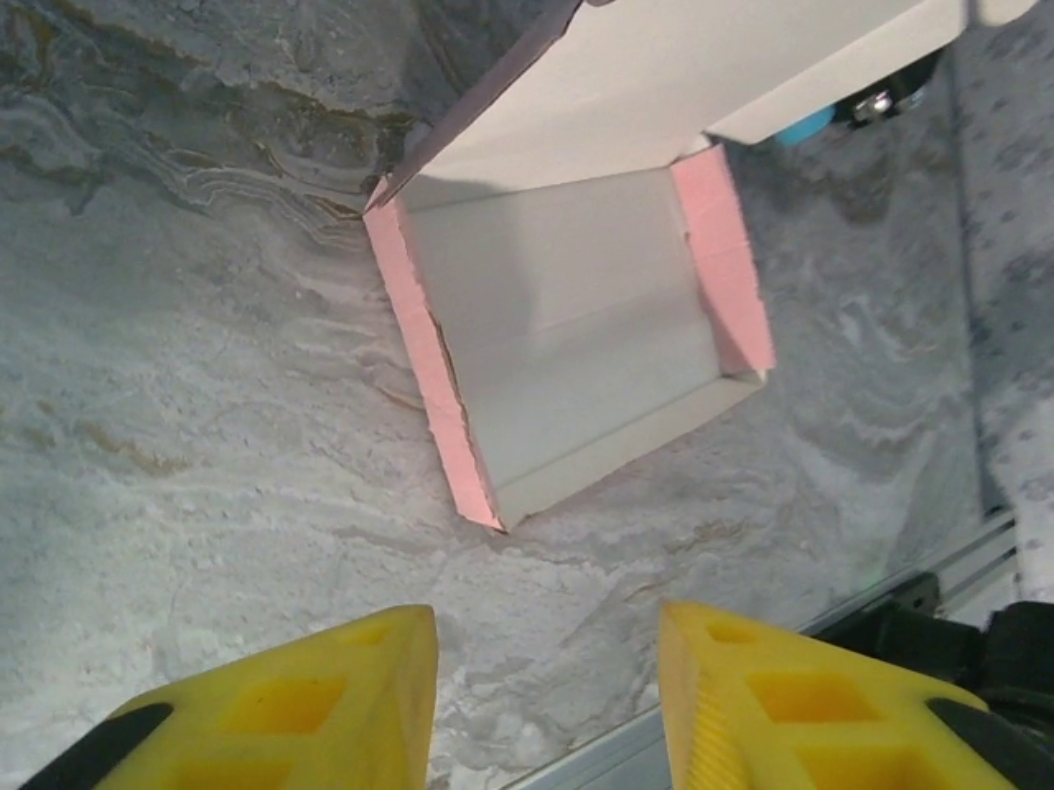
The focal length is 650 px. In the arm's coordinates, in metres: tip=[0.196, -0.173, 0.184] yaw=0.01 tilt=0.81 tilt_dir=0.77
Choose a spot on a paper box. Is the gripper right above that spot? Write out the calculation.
Paper box: pixel (562, 250)
Going straight down, the gripper lands at: (253, 522)
Gap right in the image ≈ 0.142 m
Gap up in the image ≈ 0.126 m
Image right, in the arm's axes = (cos(yaw), sin(yaw)) = (cos(0.01), sin(0.01)) = (1.000, 0.010)
Image up, in the arm's axes = (-sin(yaw), cos(yaw)) = (-0.010, 1.000)
Move = gap right * image right + gap up * image up = 0.142 * (1.000, 0.010) + 0.126 * (-0.010, 1.000) = (0.141, 0.127) m
Goal = tip + move = (0.196, -0.173) + (0.141, 0.127) = (0.337, -0.046) m
Distance to move = sqrt(0.141^2 + 0.127^2) = 0.190 m
Lined up (within 0.02 m)? 0.190 >= 0.02, so no
